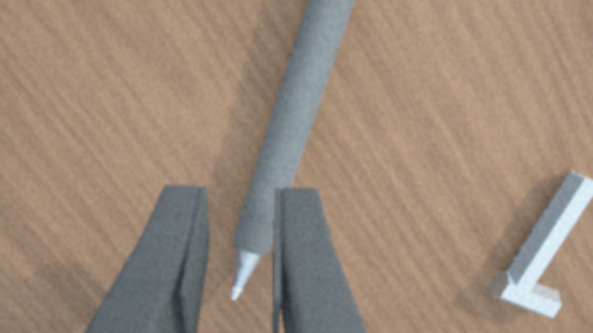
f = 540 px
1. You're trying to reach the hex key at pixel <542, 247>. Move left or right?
I'd say right.
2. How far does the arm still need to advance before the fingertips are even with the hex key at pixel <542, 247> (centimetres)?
About 2.4 cm, forward only.
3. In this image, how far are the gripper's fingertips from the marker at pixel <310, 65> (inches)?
That's about 1.8 in.
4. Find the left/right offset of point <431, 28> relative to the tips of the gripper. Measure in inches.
2.0 in to the right.
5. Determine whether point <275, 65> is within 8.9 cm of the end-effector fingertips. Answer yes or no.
yes
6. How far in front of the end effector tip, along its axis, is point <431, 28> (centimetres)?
5.0 cm or so.
